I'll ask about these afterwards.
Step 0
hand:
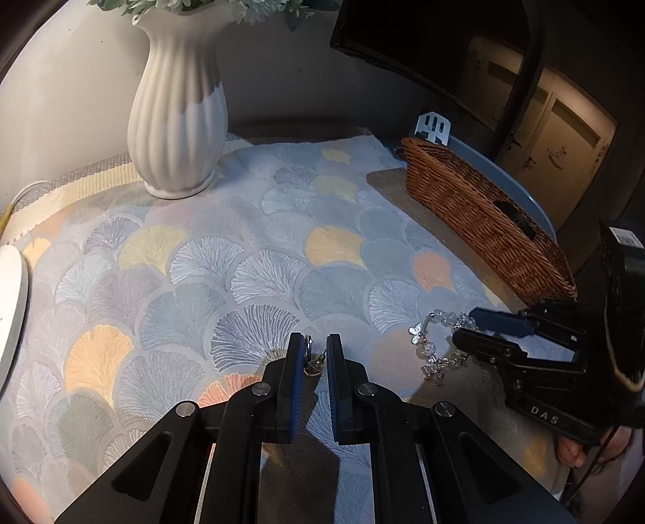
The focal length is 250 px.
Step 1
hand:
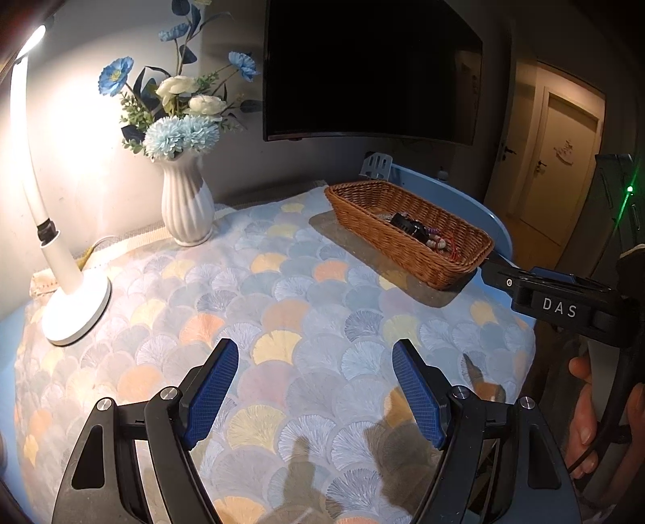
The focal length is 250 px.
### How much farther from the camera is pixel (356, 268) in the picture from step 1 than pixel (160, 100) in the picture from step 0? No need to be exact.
25 cm.

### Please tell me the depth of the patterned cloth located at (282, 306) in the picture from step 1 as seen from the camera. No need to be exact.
About 31 cm.

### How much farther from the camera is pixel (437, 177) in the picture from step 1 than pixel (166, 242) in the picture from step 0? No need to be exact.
71 cm.

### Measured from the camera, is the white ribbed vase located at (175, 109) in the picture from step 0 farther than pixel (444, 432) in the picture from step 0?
Yes.

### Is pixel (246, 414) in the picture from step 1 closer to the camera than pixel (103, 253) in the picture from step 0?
No.

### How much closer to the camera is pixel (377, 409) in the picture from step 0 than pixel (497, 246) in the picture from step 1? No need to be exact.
38 cm.

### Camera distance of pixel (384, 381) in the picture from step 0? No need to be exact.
About 14 cm.

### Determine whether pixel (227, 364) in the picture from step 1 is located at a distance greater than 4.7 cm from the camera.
Yes.

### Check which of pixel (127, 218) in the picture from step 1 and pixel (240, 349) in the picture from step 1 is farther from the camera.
Pixel (127, 218) in the picture from step 1.

